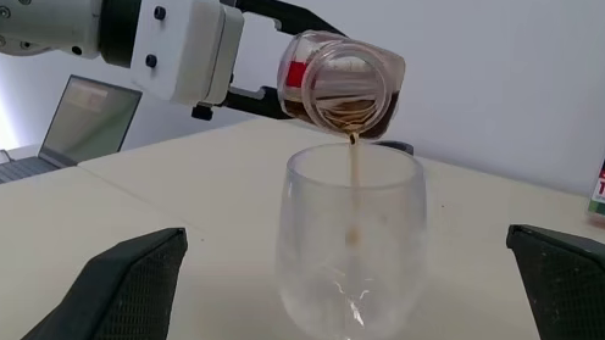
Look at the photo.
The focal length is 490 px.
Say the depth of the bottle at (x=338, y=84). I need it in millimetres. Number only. 206
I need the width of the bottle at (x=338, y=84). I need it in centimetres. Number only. 5.4
